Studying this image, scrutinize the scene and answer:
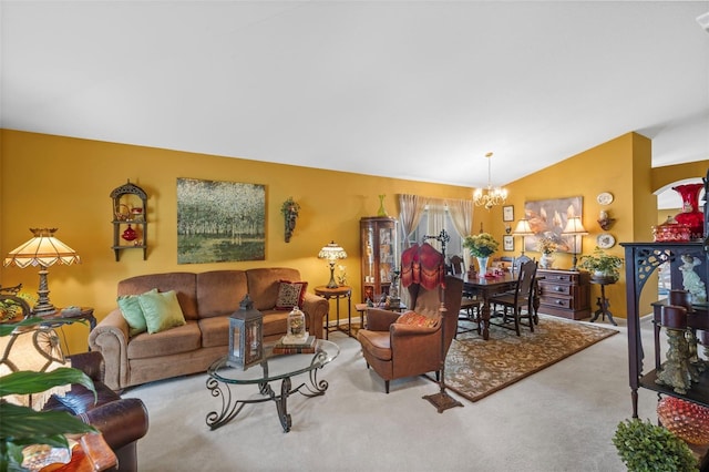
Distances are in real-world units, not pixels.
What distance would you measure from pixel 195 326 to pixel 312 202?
2.44m

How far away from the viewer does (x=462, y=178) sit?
624cm

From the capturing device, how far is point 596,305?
5.32m

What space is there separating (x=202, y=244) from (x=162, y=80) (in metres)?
2.03

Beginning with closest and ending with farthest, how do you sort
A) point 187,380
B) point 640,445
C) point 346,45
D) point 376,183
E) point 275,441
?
1. point 640,445
2. point 275,441
3. point 346,45
4. point 187,380
5. point 376,183

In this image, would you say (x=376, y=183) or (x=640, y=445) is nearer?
(x=640, y=445)

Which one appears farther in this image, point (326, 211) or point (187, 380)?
point (326, 211)

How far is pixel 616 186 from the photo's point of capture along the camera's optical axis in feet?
16.9

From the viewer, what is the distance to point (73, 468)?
3.16 feet

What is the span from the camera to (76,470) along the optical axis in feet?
3.14

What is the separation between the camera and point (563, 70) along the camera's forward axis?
10.6 ft

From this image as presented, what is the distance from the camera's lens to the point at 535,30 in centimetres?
265

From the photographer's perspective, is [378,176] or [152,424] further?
[378,176]

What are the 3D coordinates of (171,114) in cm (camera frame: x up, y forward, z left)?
(128, 317, 194)

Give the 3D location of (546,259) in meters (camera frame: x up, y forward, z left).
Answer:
(-0.46, 5.72, -3.67)

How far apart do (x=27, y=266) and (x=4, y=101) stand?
153cm

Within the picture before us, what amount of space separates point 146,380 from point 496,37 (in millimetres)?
4526

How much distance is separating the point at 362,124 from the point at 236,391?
327 cm

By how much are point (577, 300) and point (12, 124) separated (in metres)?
7.87

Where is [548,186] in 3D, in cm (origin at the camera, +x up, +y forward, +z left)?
(100, 607, -394)

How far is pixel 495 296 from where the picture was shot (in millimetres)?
4426

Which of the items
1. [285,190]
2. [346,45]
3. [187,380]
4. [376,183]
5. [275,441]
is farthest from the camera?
[376,183]

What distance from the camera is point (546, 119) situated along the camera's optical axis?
166 inches
